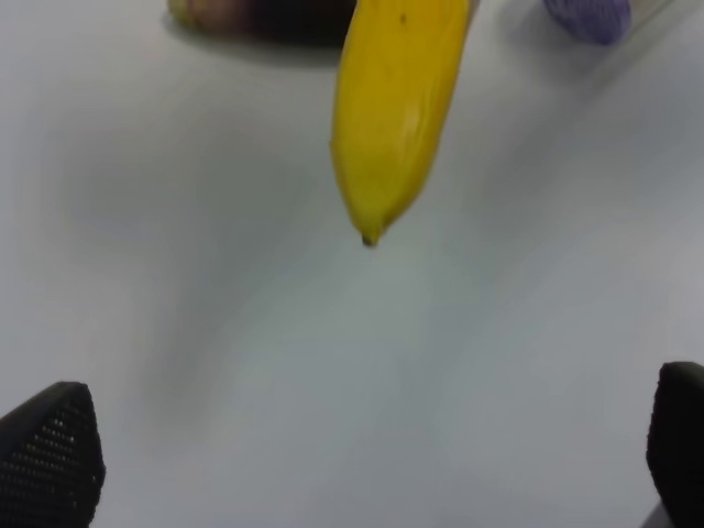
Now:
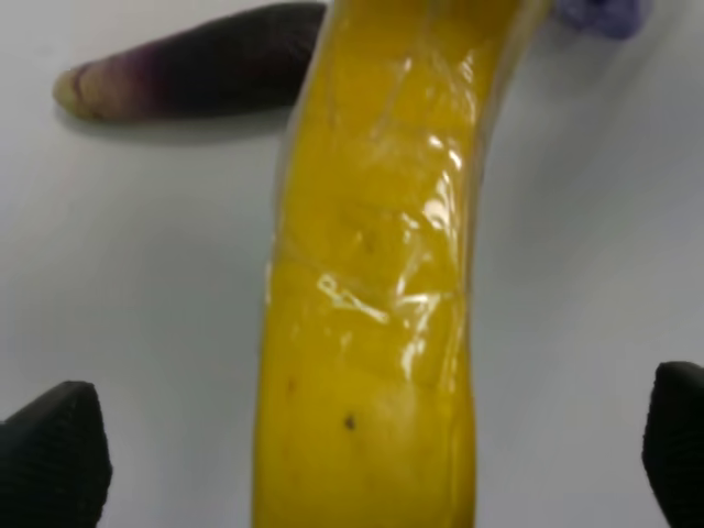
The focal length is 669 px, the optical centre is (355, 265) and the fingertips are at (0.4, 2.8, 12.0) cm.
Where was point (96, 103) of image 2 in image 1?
[201, 11]
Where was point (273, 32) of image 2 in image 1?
out of view
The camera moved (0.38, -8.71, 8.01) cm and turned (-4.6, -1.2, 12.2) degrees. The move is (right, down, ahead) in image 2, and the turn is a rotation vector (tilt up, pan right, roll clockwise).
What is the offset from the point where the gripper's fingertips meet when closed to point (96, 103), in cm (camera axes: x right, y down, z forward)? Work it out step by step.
In image 1: (201, 11)
Lens distortion: small
Without the rotation = (201, 11) rotated by (4.6, 1.2, -12.2) degrees = (154, -12)
Parallax in y = -12 - 103 = -115 px
Pixels from centre = -12 - 265 = -277 px
Depth = (focal length * move down - pixels from centre * move ahead) / parallax = (669 * (-8.71) - (-277) * 8.01) / (-115) = (-5826.99 - (-2218.77)) / (-115) = -3608.22 / (-115) = 31.4 cm
Right of the camera ≈ -12.0 cm
Down from the camera ≈ -7.5 cm
From the fingertips = (right, down, depth) - fingertips = (-12.0, -7.5, 31.4) - (0.4, 2.8, 12.0) = (-12.4, -10.3, 19.4) cm
Between the fingers? no
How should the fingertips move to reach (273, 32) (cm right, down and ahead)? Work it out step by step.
In image 1: out of view, so can't triangulate
Depth by eye ≈ 29.1 cm
Right of the camera = (x - centre x) * depth / focal length = (273 - 355) * 29.1 / 669 = -3.6 cm
Down from the camera = (y - centre y) * depth / focal length = (32 - 265) * 29.1 / 669 = -10.1 cm
From the fingertips = (right, down, depth) - fingertips = (-3.6, -10.1, 29.1) - (0.4, 2.8, 12.0) = (-4.0, -12.9, 17.1) cm
Between the fingers? no
